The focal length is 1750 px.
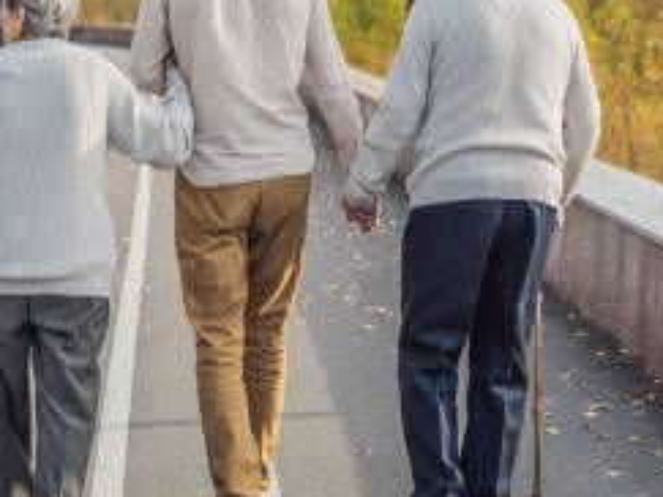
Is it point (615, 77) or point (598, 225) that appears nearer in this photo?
point (598, 225)

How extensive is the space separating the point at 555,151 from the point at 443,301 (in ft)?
2.07

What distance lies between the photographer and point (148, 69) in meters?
5.67

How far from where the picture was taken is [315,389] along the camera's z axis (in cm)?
830

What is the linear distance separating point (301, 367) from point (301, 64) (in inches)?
131

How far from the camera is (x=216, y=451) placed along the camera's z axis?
18.5ft

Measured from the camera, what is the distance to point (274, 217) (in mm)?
5635

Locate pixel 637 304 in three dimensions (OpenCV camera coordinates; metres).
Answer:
(1.58, 0.29, 9.06)

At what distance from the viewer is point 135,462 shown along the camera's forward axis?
6.84 metres

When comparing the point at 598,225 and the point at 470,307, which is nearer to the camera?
the point at 470,307

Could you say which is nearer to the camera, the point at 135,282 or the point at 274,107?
the point at 274,107

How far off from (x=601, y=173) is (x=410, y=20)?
6013mm

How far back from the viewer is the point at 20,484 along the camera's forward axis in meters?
5.60

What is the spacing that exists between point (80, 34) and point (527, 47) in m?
63.4

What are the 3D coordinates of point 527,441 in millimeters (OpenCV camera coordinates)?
(829, 809, 7412)

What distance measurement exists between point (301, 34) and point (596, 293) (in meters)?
4.83

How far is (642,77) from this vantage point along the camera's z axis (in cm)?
1709

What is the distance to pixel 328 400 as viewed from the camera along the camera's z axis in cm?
807

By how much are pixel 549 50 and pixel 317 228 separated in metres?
8.78

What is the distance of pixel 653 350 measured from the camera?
342 inches

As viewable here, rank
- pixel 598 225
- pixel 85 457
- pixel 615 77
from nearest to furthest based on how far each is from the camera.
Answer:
pixel 85 457 < pixel 598 225 < pixel 615 77

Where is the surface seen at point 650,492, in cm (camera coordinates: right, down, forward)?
(118, 90, 653)

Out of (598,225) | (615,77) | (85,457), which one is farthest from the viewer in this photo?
(615,77)
